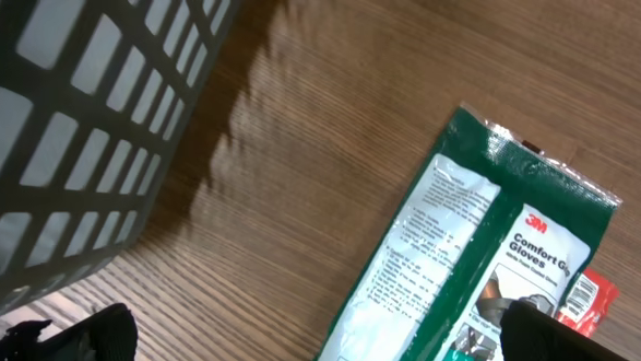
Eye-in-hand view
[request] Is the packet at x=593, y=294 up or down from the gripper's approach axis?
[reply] down
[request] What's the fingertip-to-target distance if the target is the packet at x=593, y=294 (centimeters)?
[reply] 25.6
